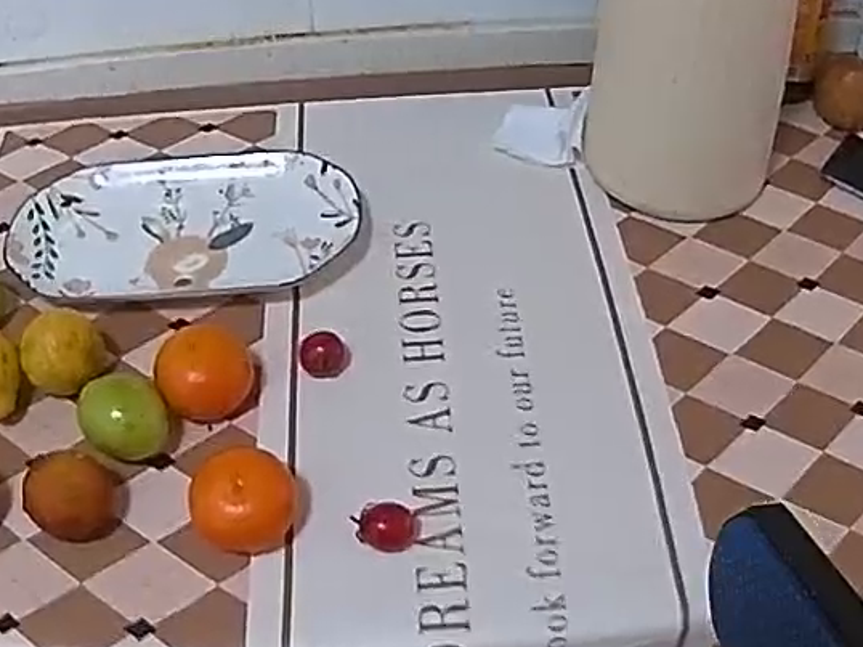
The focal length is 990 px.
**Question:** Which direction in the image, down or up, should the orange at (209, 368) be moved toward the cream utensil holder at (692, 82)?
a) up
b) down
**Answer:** a

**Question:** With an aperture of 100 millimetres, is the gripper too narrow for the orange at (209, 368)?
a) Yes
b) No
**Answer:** b

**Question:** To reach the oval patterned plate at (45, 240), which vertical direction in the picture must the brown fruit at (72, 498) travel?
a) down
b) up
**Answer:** b

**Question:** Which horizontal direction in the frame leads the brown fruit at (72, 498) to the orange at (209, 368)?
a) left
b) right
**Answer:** b

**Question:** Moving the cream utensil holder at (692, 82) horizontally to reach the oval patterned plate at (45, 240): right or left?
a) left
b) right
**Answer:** a

